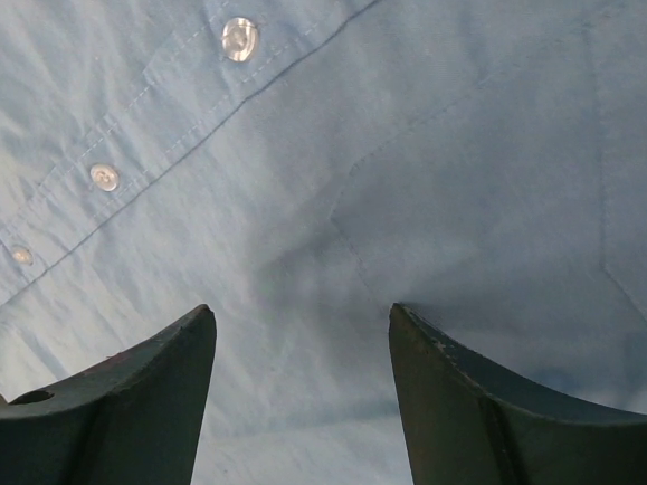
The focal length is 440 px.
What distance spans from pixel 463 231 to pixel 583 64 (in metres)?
0.049

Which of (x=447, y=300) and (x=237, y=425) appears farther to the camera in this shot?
(x=237, y=425)

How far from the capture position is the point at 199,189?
159mm

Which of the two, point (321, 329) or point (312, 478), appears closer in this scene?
point (321, 329)

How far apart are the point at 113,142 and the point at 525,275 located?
0.496 feet

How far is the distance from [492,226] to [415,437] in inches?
2.39

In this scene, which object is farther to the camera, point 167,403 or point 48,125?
point 48,125

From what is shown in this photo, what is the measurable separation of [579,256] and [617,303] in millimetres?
17

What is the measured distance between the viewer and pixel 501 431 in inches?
2.53

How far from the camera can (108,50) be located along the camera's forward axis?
0.148 meters

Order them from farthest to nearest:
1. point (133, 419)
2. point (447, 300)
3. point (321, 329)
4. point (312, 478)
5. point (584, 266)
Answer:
1. point (312, 478)
2. point (321, 329)
3. point (447, 300)
4. point (584, 266)
5. point (133, 419)

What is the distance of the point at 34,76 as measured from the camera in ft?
0.546

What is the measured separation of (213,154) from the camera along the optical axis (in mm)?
150

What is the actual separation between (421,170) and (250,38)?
0.062 meters

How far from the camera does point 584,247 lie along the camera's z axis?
115 millimetres

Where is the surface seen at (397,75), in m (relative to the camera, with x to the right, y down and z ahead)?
(0.019, -0.043, 0.115)

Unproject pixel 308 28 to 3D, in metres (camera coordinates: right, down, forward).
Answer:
(-0.004, -0.058, 0.119)

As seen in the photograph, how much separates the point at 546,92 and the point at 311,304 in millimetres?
100

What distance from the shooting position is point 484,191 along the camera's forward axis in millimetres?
119

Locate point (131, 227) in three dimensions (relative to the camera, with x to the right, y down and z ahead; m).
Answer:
(-0.081, -0.006, 0.183)

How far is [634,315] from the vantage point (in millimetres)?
117

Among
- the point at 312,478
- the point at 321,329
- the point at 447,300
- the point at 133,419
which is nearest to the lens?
the point at 133,419

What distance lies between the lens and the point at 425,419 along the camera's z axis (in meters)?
0.104
